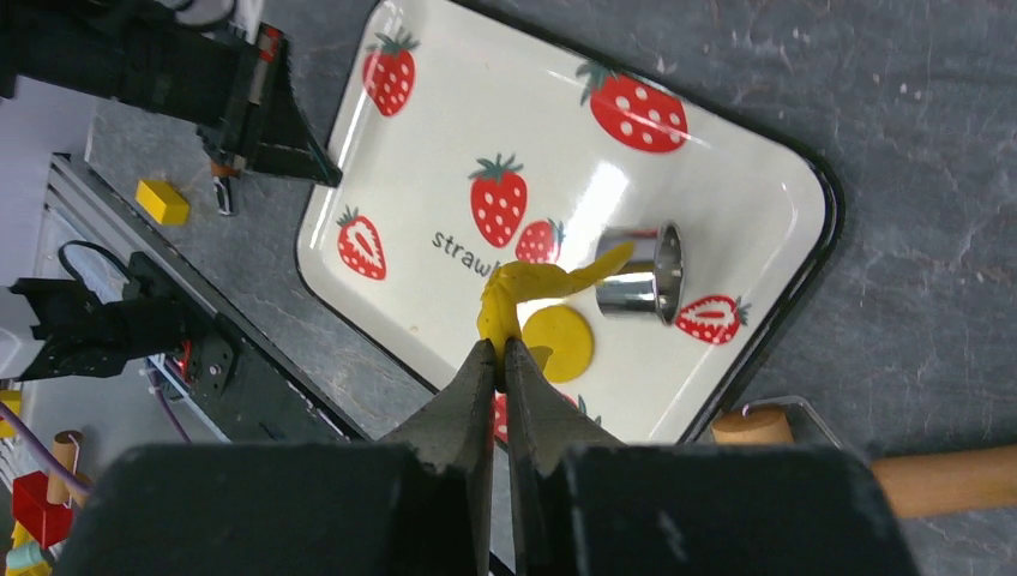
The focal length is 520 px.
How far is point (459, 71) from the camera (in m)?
0.38
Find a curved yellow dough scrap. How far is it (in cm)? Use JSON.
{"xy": [524, 281], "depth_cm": 16.8}
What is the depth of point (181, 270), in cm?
56.7
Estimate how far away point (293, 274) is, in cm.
48.6
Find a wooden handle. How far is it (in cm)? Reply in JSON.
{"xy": [933, 485], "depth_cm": 25.5}
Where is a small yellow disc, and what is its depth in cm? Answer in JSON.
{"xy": [555, 329], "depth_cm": 35.9}
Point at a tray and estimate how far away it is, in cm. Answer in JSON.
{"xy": [510, 147], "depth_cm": 36.5}
